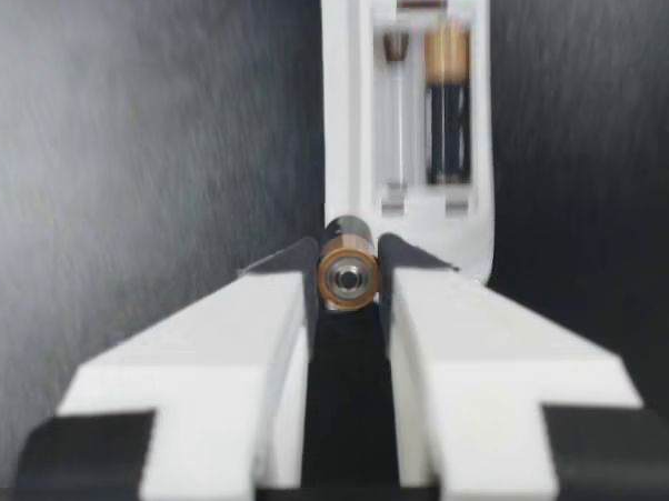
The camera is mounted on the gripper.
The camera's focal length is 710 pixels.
The estimated depth of the remote at (471, 229) from the camera is 0.22 meters.
Out of the spot at pixel (6, 121) and the spot at pixel (533, 357), the one further from the camera is the spot at pixel (6, 121).
The estimated depth of the spot at pixel (171, 131) from the camera is 0.25 meters.
The distance of the spot at pixel (497, 177) from the spot at pixel (141, 379) is about 0.20 meters.
